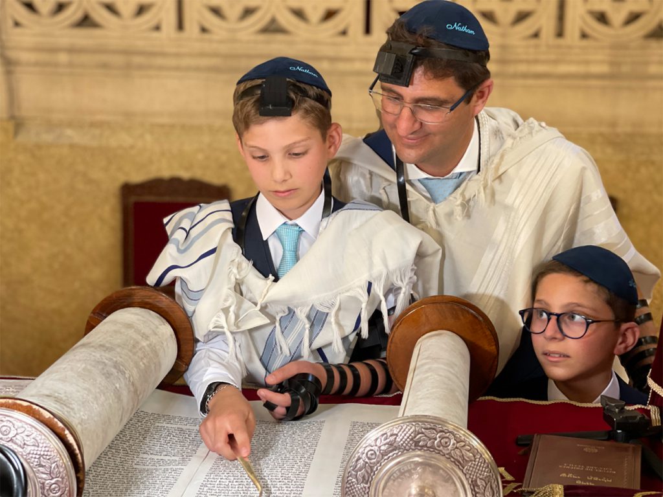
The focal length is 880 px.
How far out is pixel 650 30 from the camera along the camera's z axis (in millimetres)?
3869

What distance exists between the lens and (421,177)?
8.10ft

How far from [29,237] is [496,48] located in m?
2.38

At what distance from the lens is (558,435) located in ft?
6.04

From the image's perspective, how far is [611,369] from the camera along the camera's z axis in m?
2.17

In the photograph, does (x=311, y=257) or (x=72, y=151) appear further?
(x=72, y=151)

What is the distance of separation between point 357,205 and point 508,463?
74 cm

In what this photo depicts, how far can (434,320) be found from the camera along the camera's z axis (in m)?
2.01

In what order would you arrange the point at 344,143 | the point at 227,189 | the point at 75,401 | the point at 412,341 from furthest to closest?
the point at 227,189
the point at 344,143
the point at 412,341
the point at 75,401

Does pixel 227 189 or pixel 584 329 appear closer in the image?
pixel 584 329

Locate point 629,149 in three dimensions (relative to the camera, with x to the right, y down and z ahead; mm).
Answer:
(1342, -447, 3947)

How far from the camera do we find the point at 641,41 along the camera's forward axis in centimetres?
386

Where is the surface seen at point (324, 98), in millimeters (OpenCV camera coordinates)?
(-16, -356, 2076)

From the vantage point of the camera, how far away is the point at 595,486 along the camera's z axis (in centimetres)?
158

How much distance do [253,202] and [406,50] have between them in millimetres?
542

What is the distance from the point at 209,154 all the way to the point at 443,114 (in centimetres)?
202

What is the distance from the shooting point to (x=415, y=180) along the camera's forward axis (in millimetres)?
2475

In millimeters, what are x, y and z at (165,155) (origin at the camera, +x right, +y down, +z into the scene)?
(-778, -435, 4109)

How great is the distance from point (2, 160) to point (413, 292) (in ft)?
8.88

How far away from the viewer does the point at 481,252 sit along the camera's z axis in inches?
93.6

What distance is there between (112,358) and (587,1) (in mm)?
2915

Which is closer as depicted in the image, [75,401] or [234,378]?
[75,401]

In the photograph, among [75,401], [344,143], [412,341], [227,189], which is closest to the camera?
[75,401]
